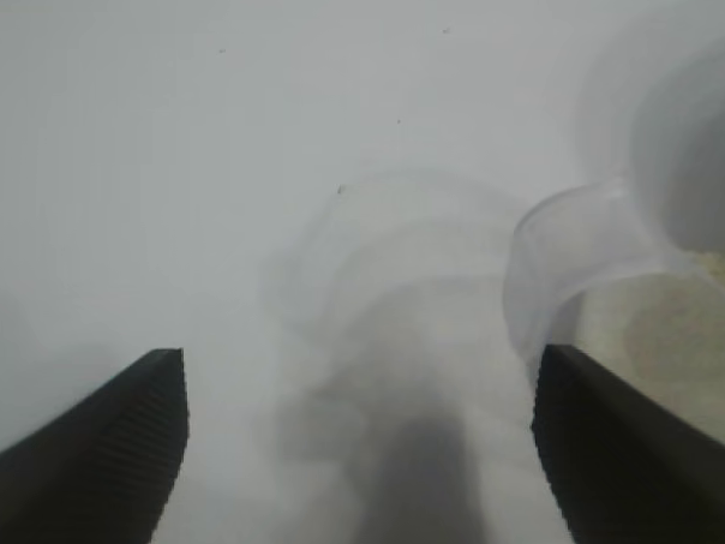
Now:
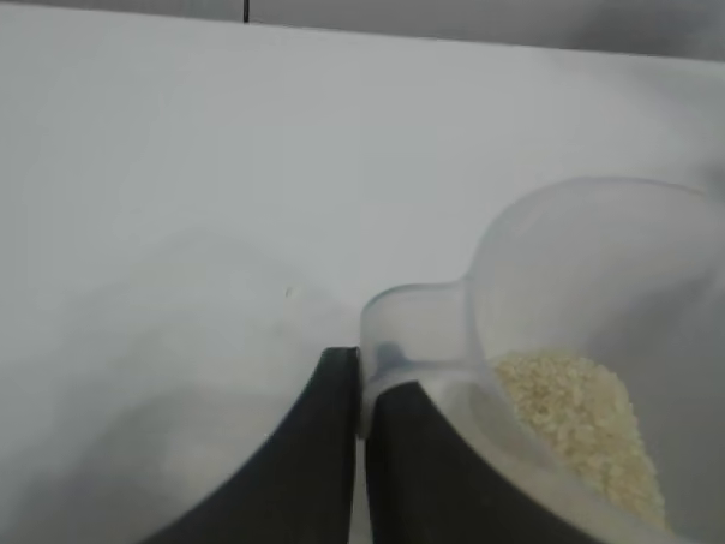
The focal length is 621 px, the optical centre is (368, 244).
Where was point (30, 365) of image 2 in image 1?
[100, 279]
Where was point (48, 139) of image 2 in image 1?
[77, 74]
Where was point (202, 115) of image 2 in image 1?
[219, 20]
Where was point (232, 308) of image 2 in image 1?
[281, 194]
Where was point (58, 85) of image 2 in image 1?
[76, 22]
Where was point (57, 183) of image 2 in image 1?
[92, 112]
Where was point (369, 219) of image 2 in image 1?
[407, 82]
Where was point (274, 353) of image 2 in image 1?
[330, 229]
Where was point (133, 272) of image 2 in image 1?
[180, 178]
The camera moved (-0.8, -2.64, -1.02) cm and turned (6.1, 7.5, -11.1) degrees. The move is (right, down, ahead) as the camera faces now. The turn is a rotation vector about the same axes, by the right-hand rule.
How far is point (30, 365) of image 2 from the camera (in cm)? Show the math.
Match in image 1: (100, 279)
Lens distortion: small
With the camera's turn undone = (100, 279) rotated by (-6.1, -7.5, 11.1) degrees = (-14, 285)
Disparity in y = 285 − 365 = -80 px
Pixels from centre = 285 − 244 = 41 px
Depth = (focal length × move down − pixels from centre × move ahead) / disparity = (621 × (-2.64) − 41 × (-1.02)) / (-80) = (-1639.44 − (-41.82)) / (-80) = -1597.62 / (-80) = 20.0 cm
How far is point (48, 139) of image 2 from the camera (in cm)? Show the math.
Match in image 1: (77, 74)
Lens distortion: small
With the camera's turn undone = (77, 74) rotated by (-6.1, -7.5, 11.1) degrees = (16, 71)
Disparity in y = 71 − 139 = -68 px
Pixels from centre = 71 − 244 = -173 px
Depth = (focal length × move down − pixels from centre × move ahead) / disparity = (621 × (-2.64) − (-173) × (-1.02)) / (-68) = (-1639.44 − 176.46) / (-68) = -1815.9 / (-68) = 26.7 cm
